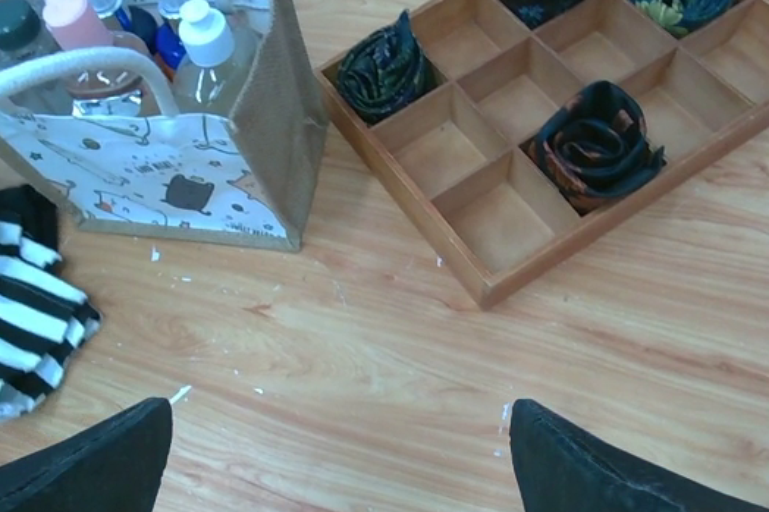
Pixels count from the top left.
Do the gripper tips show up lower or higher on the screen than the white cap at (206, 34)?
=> Lower.
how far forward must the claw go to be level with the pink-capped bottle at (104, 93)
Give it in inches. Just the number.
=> 11.1
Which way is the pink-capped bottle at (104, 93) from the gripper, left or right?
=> left
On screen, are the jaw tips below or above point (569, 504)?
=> Above.
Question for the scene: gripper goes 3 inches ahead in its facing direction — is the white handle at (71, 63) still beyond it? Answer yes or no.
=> Yes.
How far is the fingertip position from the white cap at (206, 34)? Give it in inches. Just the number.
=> 11.8
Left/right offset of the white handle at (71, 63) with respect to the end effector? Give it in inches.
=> left 5.4
